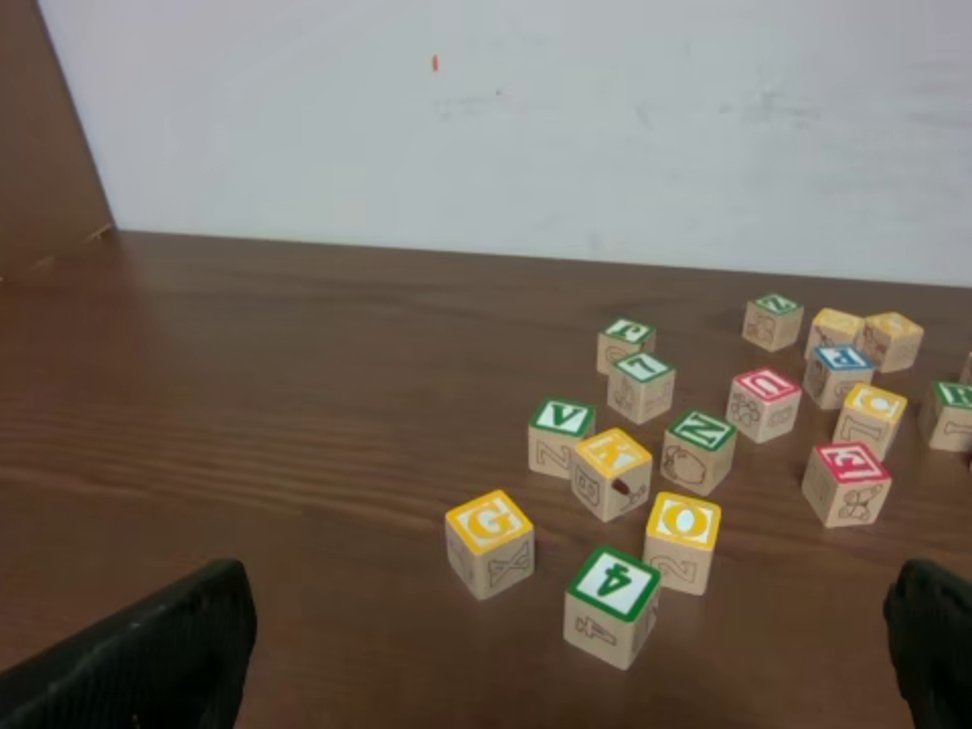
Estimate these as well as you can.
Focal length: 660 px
**Planning a pinch grasp: is the wooden block at (685, 519) narrower than the 6 cm finger gap?
[1] No
[2] Yes**
2

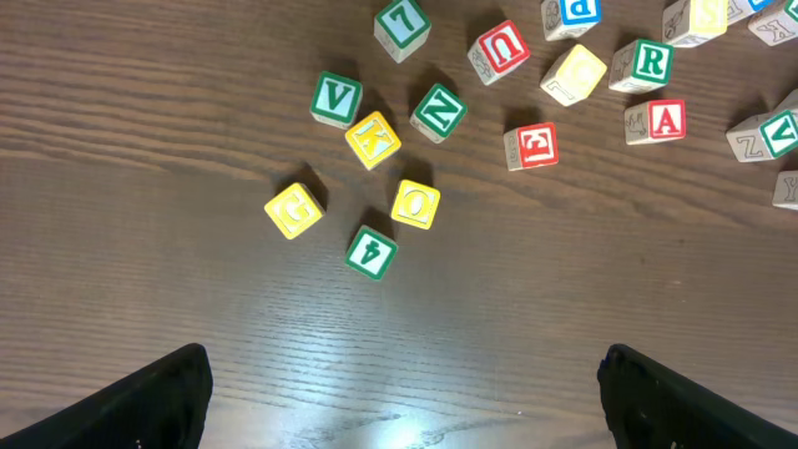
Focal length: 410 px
**Planning a pinch grasp: is the yellow cube at (372, 139) narrower than the 5 cm finger gap?
[1] No
[2] Yes**
2

